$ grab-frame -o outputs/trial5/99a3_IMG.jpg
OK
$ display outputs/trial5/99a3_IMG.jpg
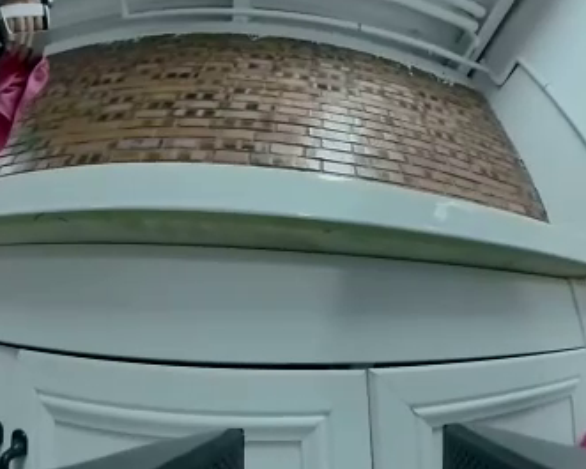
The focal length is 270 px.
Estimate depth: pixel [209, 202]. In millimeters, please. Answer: approximately 189 millimeters
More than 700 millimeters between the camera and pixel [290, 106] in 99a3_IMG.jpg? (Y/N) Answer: Y
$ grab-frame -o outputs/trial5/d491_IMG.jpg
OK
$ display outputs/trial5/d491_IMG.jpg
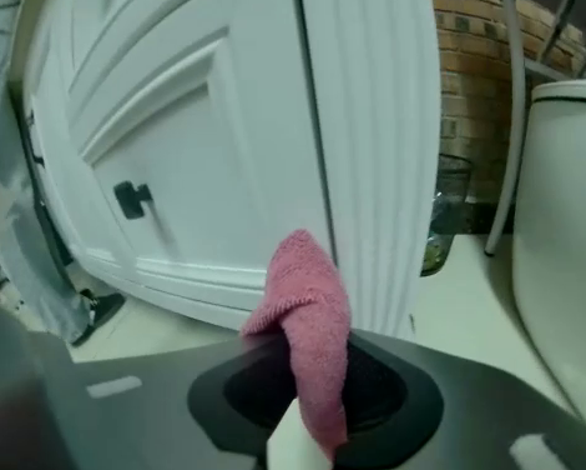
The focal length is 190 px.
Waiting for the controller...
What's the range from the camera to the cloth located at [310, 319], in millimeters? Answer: approximately 83 millimeters
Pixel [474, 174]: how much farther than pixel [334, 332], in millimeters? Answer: approximately 309 millimeters
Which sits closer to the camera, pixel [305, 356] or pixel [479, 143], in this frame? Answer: pixel [305, 356]
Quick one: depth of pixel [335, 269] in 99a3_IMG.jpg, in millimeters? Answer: approximately 212 millimeters
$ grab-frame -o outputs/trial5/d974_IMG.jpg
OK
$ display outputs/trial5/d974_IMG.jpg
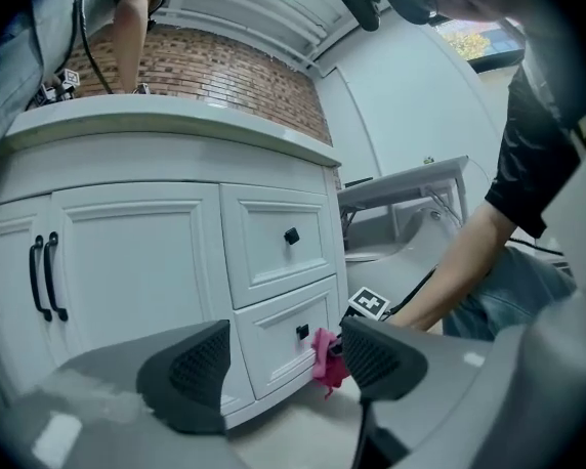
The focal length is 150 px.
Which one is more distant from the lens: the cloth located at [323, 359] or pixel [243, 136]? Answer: the cloth located at [323, 359]
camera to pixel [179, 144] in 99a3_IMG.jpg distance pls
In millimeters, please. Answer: approximately 957 millimeters
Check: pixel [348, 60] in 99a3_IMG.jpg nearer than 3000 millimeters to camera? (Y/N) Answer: Y
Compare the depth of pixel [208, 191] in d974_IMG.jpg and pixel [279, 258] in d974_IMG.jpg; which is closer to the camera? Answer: pixel [208, 191] in d974_IMG.jpg
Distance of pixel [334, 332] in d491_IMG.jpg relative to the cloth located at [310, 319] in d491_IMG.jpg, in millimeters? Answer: approximately 13 millimeters
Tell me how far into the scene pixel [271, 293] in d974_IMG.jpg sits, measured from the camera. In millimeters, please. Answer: approximately 286 millimeters
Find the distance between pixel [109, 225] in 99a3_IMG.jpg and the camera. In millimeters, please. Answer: approximately 197 millimeters
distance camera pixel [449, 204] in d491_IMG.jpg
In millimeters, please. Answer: approximately 453 millimeters
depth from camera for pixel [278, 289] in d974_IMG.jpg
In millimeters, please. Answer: approximately 296 millimeters
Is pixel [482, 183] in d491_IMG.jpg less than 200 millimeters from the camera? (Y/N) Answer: N
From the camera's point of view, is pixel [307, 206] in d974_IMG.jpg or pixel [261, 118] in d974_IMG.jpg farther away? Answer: pixel [307, 206] in d974_IMG.jpg
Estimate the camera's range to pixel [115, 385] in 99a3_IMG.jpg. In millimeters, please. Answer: approximately 156 millimeters
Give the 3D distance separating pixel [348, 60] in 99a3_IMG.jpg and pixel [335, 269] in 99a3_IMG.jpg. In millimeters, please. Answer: approximately 1624 millimeters
